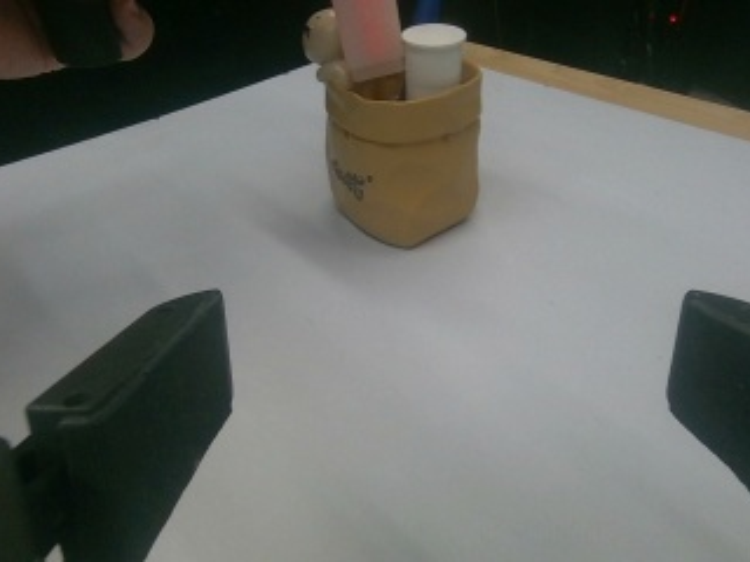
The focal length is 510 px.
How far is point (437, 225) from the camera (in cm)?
25.8
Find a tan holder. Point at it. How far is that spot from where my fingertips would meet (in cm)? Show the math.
Where the fingertips would meet: pixel (434, 310), depth ≈ 11.2 cm
Tan holder: pixel (399, 144), depth ≈ 22.4 cm
Ahead = object depth - fingertip depth = 22.4 - 11.2 = 11.2 cm
Right of the fingertips ≈ -0.6 cm
Down from the fingertips ≈ -6.7 cm
Total distance = sqrt(ahead^2 + right^2 + down^2) = sqrt(11.2^2 + (-0.6)^2 + (-6.7)^2) = 13.1 cm
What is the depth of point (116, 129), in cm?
43.8
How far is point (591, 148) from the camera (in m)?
0.335
